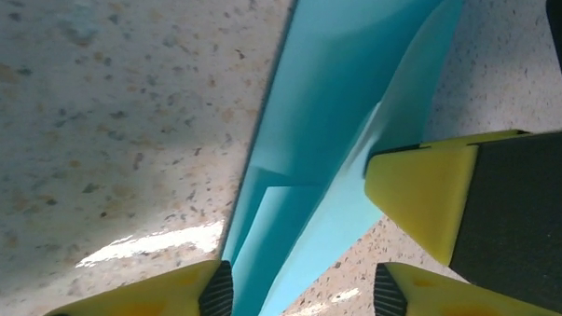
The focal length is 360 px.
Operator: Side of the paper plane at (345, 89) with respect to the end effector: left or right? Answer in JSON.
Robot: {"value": "right"}
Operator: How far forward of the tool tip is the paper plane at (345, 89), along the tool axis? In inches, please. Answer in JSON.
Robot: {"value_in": 2.7}
